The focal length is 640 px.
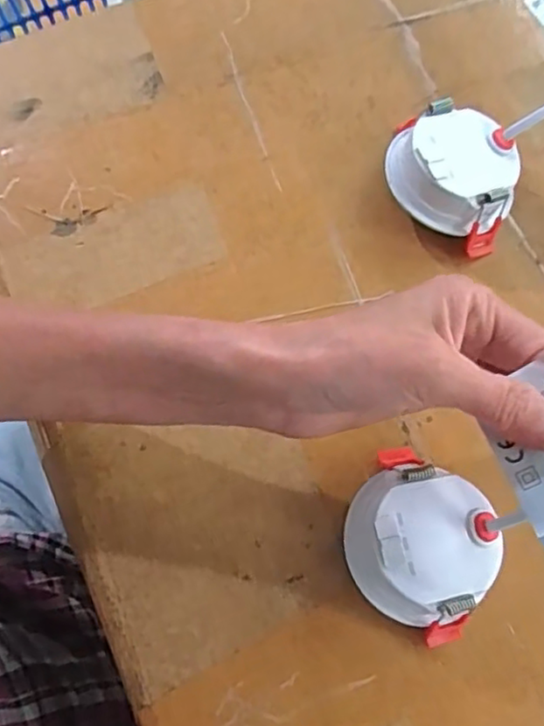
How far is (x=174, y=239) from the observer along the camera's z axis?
360mm

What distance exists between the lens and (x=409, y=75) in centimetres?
39.2

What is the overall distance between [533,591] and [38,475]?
34.2 cm

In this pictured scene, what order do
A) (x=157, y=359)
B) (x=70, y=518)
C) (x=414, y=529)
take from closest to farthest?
(x=157, y=359) → (x=414, y=529) → (x=70, y=518)

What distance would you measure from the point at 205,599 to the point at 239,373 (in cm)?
12.1

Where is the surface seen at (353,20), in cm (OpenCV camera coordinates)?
(5.0, -20.6, 39.9)

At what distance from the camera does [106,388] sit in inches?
10.47

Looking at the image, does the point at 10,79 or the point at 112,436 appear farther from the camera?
the point at 10,79

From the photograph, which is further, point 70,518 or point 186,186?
point 186,186

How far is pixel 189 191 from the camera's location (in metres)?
0.369

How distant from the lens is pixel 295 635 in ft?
0.944

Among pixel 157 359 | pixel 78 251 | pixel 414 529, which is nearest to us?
pixel 157 359

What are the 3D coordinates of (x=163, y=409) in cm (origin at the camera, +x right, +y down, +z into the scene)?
(-4.6, 2.0, 27.1)

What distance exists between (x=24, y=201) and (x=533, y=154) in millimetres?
288

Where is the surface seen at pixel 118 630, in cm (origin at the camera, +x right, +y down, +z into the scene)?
(-7.1, 12.4, 29.1)

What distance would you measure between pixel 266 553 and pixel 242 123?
0.244 meters

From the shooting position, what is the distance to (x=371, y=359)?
0.225 m

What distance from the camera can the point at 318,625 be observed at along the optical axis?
289mm

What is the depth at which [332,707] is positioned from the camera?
0.917 ft

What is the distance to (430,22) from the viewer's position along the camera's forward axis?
0.397 meters

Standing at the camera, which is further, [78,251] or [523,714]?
[78,251]

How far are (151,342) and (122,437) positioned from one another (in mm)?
90

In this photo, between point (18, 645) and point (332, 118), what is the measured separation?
347mm
